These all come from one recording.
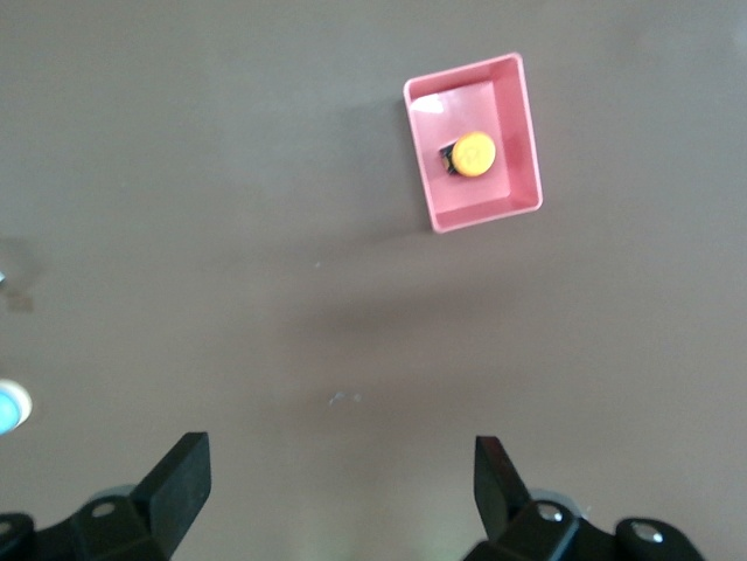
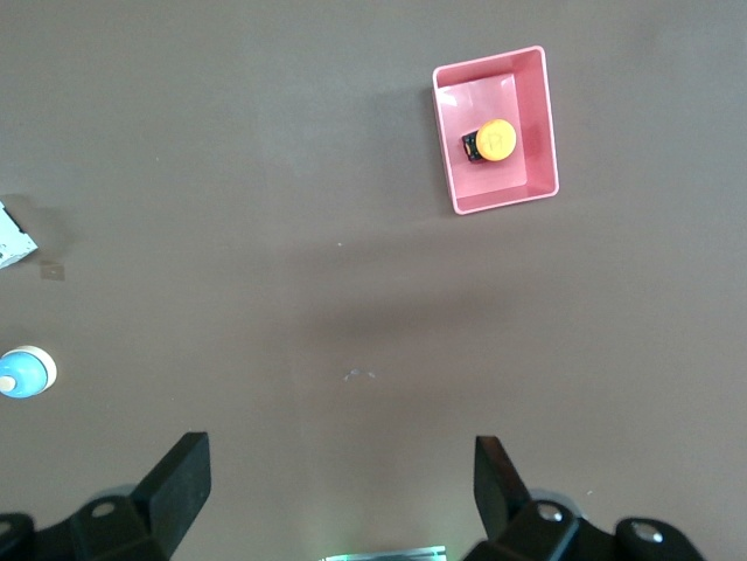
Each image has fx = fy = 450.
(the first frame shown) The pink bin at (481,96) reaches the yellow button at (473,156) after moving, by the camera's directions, 22 mm left, 82 mm down and 60 mm back.
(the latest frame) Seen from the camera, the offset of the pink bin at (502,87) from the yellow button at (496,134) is 23 mm right, 74 mm up and 62 mm forward.
